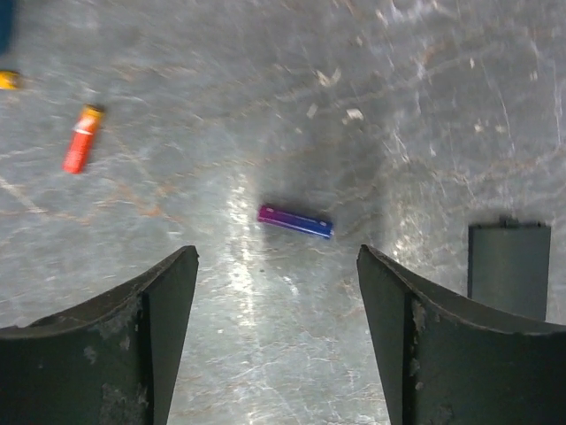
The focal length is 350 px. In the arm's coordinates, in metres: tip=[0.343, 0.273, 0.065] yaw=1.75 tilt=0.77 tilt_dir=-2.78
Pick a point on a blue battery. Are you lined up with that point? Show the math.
Blue battery: pixel (311, 226)
Where the gripper would land, going straight down: (293, 231)
Error right in the image ~ 0.011 m
Error up in the image ~ 0.005 m
Image right, in the arm's axes = (cos(yaw), sin(yaw)) = (cos(1.75), sin(1.75)) = (-0.178, 0.984)
Image up, in the arm's axes = (-sin(yaw), cos(yaw)) = (-0.984, -0.178)
Move = error right * image right + error up * image up = 0.011 * (-0.178, 0.984) + 0.005 * (-0.984, -0.178) = (-0.007, 0.010) m
Goal = tip + move = (0.343, 0.273) + (-0.007, 0.010) = (0.336, 0.283) m
Length of the move = sqrt((-0.007)**2 + 0.010**2) = 0.012 m
Lined up (within 0.02 m)? 0.012 < 0.02, so yes
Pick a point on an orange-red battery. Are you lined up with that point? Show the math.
Orange-red battery: pixel (87, 126)
Where the gripper would land, going straight down: (293, 231)
Error right in the image ~ -0.123 m
Error up in the image ~ 0.063 m
Image right, in the arm's axes = (cos(yaw), sin(yaw)) = (cos(1.75), sin(1.75)) = (-0.178, 0.984)
Image up, in the arm's axes = (-sin(yaw), cos(yaw)) = (-0.984, -0.178)
Move = error right * image right + error up * image up = -0.123 * (-0.178, 0.984) + 0.063 * (-0.984, -0.178) = (-0.040, -0.132) m
Goal = tip + move = (0.343, 0.273) + (-0.040, -0.132) = (0.303, 0.141) m
Length of the move = sqrt((-0.040)**2 + (-0.132)**2) = 0.138 m
Lined up (within 0.02 m)? 0.138 >= 0.02, so no
